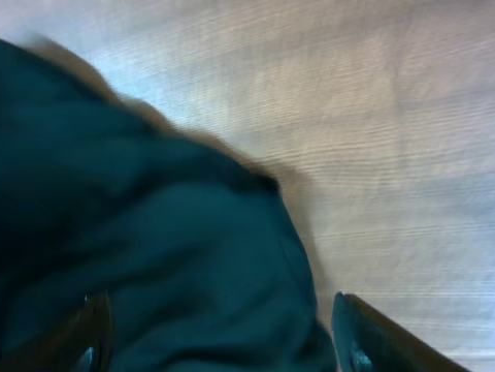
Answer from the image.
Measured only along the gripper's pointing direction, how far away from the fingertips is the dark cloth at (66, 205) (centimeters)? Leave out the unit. 18.6
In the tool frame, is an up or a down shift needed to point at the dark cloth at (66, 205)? down
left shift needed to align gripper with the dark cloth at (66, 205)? Yes.
